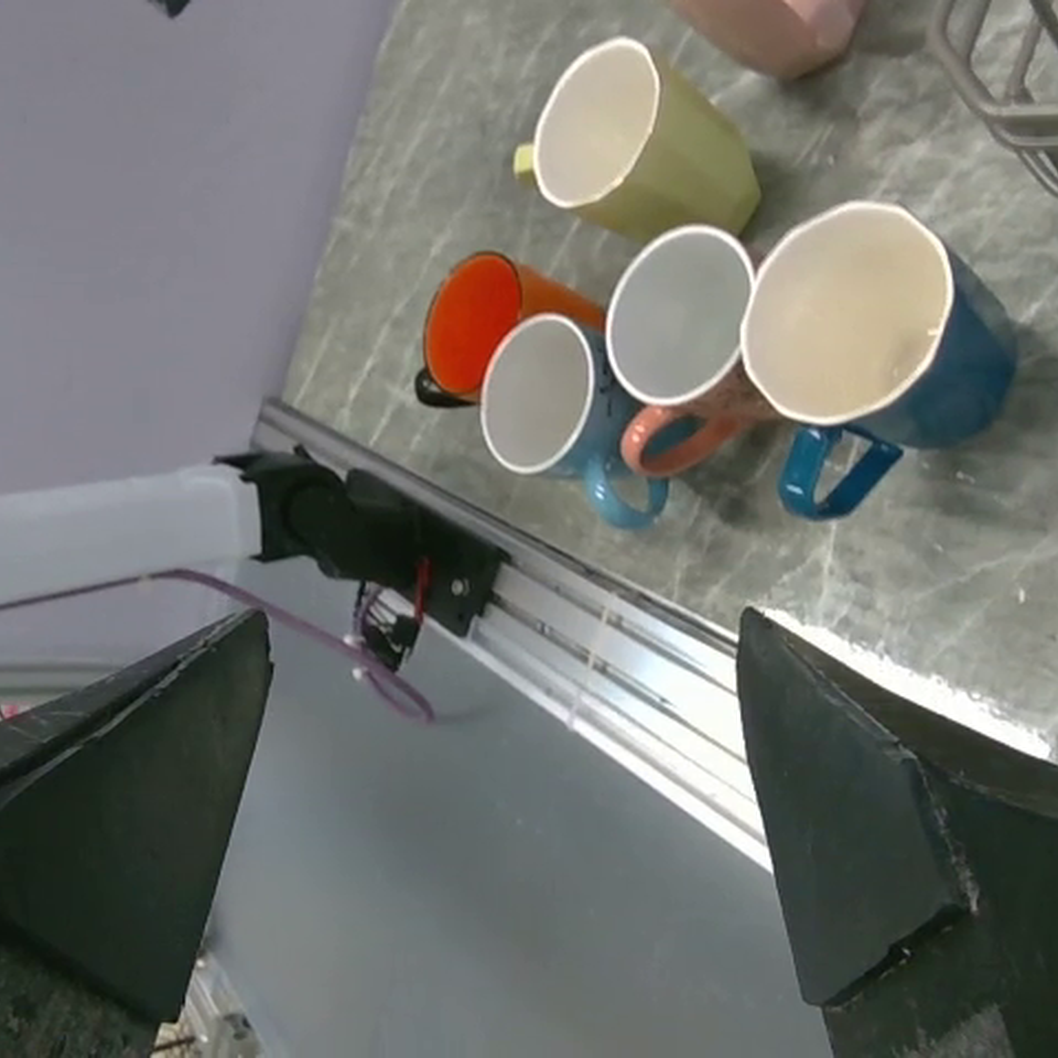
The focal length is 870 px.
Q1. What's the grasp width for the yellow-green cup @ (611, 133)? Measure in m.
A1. ~0.078 metres

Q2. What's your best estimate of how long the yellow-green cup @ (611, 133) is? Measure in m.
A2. ~0.125 metres

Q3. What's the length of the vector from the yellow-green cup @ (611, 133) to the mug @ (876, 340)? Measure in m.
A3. ~0.202 metres

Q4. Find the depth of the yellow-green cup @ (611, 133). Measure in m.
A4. ~0.454 metres

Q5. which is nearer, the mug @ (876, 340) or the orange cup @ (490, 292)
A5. the mug

